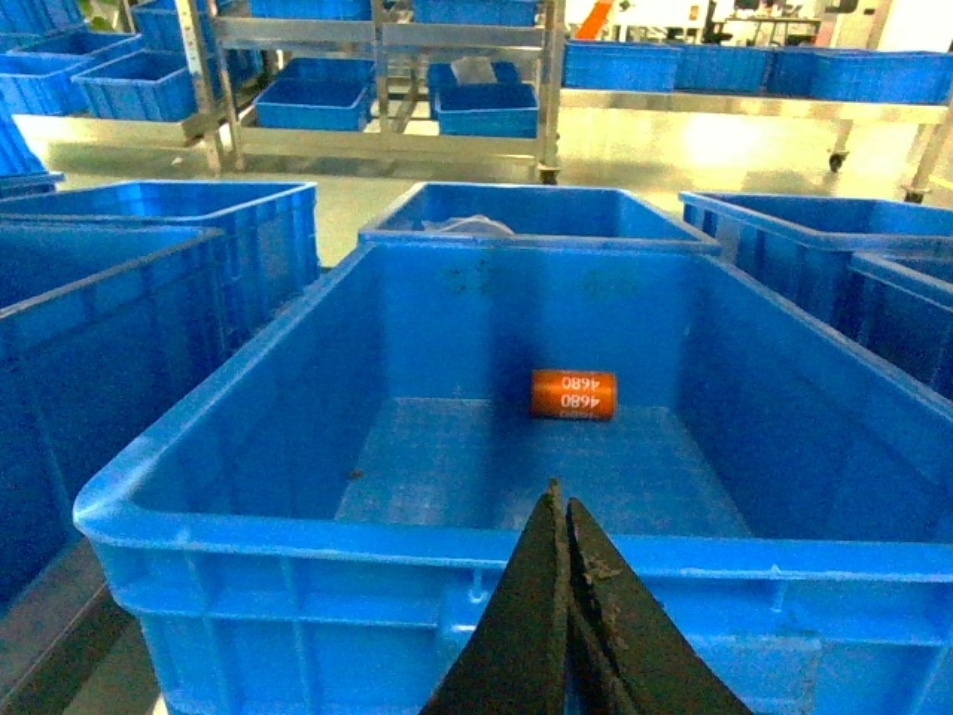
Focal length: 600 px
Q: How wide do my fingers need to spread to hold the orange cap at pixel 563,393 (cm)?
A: 4.3 centimetres.
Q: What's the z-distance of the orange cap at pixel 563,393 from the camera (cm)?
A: 54.8 centimetres.
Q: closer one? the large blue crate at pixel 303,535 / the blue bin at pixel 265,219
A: The large blue crate.
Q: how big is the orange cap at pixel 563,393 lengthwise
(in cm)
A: 7.9 centimetres.
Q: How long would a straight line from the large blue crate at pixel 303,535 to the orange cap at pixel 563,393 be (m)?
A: 0.406 metres.
